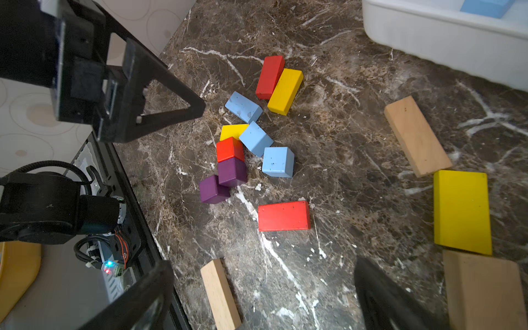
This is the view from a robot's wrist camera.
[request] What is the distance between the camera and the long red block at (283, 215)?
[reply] 0.215m
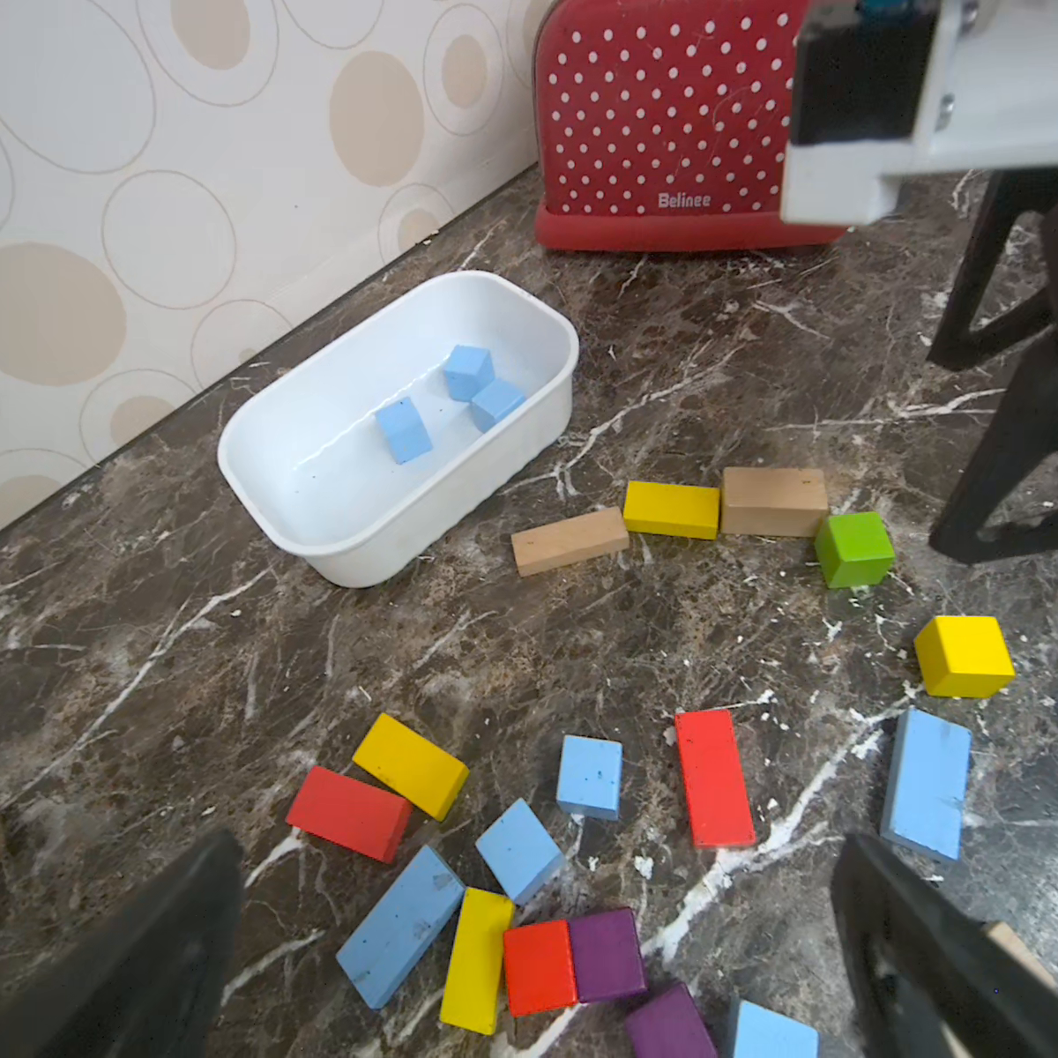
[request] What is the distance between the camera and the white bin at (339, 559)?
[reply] 0.354m
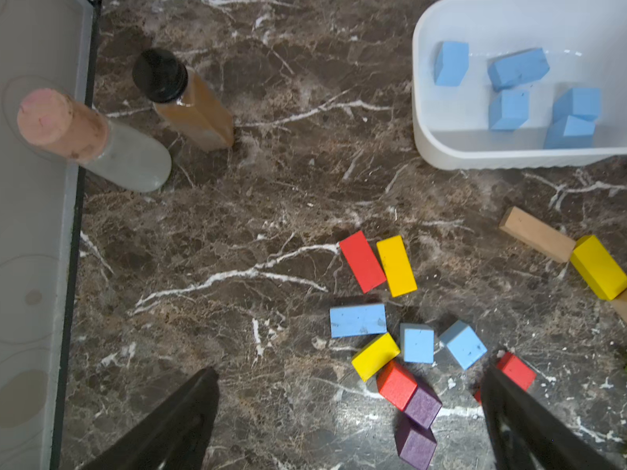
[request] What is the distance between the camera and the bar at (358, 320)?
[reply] 0.284m
